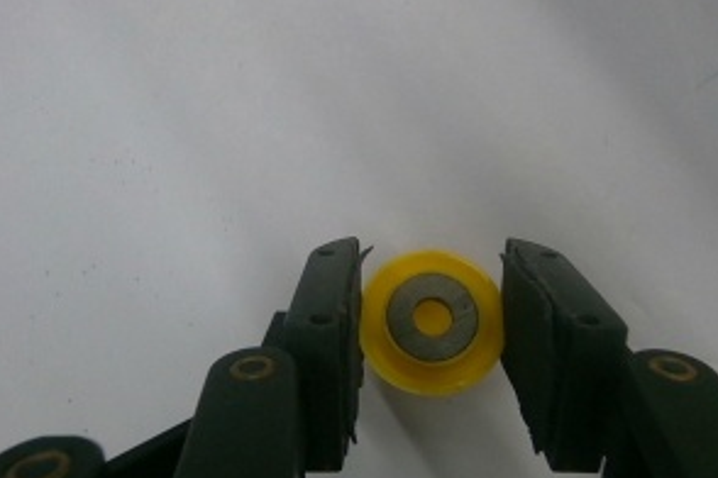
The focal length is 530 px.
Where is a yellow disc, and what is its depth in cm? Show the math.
Position in the image: (435, 376)
Opposite edges: (431, 252), (431, 393)
Apparent size = 393 - 252 = 141 px
True size ≈ 2.3 cm
Distance = focal length × true size / apparent size = 530 × 2.3 / 141 = 8.6 cm
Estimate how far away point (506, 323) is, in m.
0.092
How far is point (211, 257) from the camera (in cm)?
12.8
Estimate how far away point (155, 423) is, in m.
0.120
